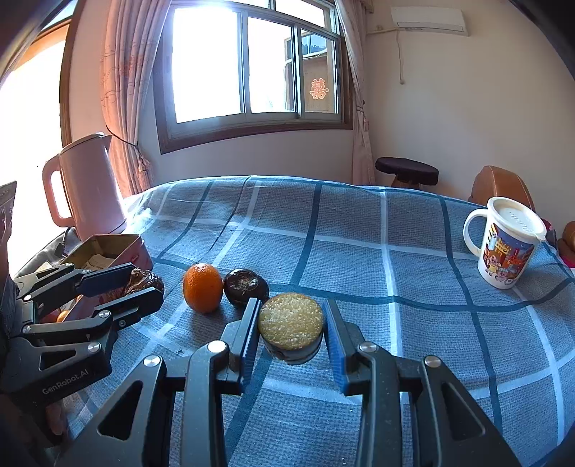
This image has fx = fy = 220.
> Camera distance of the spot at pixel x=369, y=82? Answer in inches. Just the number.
71.2
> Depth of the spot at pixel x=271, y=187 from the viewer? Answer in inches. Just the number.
14.1
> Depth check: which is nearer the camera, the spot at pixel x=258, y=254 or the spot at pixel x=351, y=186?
spot at pixel x=258, y=254
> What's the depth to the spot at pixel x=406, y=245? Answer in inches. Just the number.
10.9
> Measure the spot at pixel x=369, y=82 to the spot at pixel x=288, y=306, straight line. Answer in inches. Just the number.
104.4
